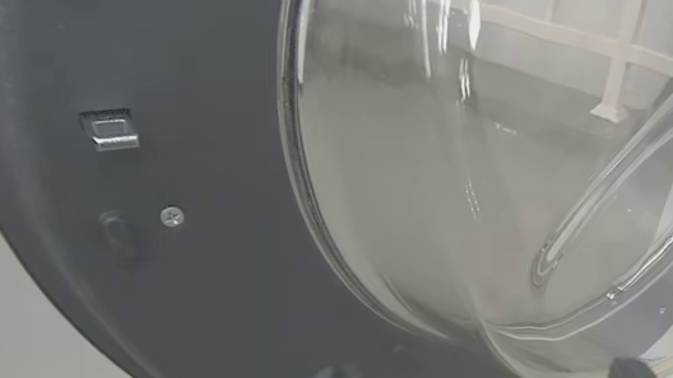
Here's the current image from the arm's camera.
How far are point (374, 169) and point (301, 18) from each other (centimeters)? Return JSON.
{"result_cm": 4.8}
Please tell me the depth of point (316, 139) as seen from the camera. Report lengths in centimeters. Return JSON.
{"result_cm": 20.0}
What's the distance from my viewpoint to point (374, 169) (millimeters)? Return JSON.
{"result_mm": 201}
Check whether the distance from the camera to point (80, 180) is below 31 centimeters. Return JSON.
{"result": true}
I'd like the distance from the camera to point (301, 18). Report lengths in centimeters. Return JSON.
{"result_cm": 19.0}
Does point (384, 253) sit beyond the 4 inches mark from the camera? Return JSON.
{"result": true}
